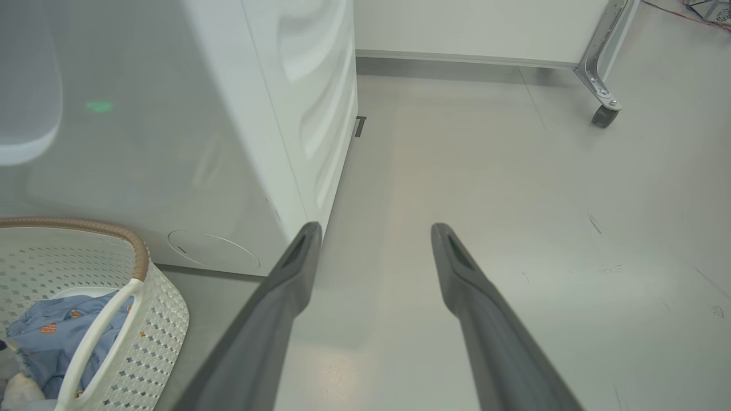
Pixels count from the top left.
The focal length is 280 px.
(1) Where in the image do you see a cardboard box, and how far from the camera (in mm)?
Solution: no cardboard box in view
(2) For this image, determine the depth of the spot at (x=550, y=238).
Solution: 472 mm
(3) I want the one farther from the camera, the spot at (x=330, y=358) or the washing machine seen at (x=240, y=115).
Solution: the spot at (x=330, y=358)
